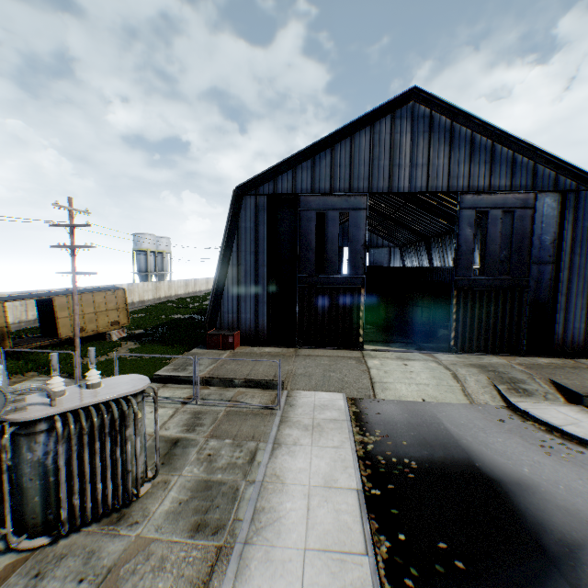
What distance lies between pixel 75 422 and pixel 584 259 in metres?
26.6

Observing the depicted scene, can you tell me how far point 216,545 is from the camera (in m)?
6.41

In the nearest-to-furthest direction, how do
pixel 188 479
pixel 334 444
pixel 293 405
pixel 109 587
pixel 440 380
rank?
pixel 109 587 < pixel 188 479 < pixel 334 444 < pixel 293 405 < pixel 440 380

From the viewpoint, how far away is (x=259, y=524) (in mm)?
6953

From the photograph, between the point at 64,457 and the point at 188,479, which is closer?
the point at 64,457

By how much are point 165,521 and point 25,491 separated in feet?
9.89

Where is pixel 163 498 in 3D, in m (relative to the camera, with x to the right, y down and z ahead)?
(-3.43, 5.35, 7.70)

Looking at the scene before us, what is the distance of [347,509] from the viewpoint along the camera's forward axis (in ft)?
24.3

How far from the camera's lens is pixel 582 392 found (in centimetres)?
1354

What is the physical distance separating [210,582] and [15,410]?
17.2 ft

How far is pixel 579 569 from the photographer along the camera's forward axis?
6.19m

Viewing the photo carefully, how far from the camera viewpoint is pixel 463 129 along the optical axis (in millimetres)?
18594

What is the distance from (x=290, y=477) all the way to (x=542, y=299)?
1984 centimetres

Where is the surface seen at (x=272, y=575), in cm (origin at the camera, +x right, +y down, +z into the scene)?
(-43, 554, 579)

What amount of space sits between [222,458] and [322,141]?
1871 cm

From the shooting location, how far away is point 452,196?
29734 millimetres

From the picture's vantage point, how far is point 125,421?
6.87 meters

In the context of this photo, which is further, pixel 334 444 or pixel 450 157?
pixel 450 157

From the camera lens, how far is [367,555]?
6.22m

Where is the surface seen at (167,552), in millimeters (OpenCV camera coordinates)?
(-2679, 5484, 6234)

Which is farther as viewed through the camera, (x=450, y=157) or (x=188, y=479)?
(x=450, y=157)

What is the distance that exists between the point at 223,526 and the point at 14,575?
3980 mm

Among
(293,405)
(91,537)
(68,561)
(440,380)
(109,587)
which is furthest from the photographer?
(440,380)
